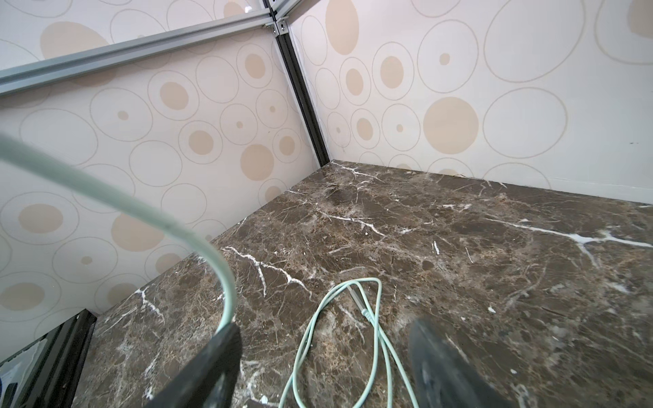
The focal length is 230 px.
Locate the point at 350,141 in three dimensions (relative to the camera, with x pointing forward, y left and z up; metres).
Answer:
(0.686, -0.072, 0.167)

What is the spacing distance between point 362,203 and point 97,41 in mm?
628

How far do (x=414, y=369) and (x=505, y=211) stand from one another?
0.363m

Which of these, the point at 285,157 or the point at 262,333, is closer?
the point at 262,333

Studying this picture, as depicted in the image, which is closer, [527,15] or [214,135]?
[527,15]

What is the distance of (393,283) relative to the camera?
0.317 meters

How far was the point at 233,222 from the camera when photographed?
2.285 ft

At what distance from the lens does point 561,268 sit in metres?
0.260

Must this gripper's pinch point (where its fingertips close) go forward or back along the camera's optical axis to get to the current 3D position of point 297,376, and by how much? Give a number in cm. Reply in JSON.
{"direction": "forward", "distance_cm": 16.6}

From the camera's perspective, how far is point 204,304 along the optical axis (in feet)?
1.350

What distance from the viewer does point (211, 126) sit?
613 mm

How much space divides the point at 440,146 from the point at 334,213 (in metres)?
0.259

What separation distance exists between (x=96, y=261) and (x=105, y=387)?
0.308m

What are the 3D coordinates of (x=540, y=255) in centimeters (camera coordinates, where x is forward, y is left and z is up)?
(28.0, -26.2, -6.2)

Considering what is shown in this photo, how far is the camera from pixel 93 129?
483mm

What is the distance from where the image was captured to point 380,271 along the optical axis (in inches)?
13.42

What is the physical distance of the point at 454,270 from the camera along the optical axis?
0.987 ft

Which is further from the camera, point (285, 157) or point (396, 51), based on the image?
point (285, 157)

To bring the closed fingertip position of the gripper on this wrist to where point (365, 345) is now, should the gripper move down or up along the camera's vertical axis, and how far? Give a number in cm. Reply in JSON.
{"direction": "down", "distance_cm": 10.5}

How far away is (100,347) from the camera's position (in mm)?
411

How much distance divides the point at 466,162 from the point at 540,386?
351 mm

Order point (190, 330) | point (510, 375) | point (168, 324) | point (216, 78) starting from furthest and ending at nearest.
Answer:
point (216, 78), point (168, 324), point (190, 330), point (510, 375)

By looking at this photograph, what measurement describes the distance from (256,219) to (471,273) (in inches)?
19.37

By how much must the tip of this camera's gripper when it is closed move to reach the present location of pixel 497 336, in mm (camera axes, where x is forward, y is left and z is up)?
(134, -172, -76)

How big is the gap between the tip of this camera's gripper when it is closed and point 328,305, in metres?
0.245

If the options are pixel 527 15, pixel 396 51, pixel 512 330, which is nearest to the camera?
pixel 512 330

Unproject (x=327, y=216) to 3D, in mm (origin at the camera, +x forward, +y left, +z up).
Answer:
(510, -3, -32)
